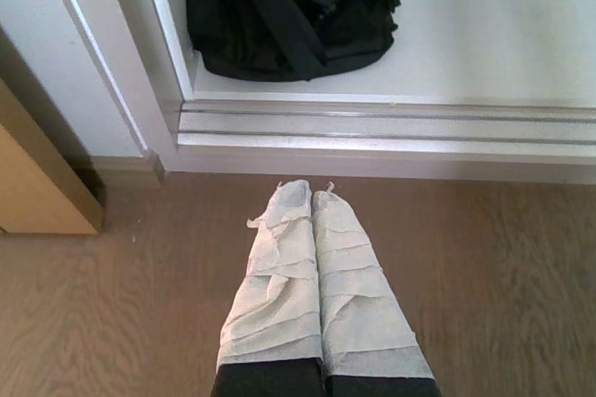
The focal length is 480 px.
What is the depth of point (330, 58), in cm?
75.7
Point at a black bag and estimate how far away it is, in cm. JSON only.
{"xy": [291, 6], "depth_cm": 70.5}
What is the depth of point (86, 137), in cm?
71.2
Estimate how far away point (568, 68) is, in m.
0.795
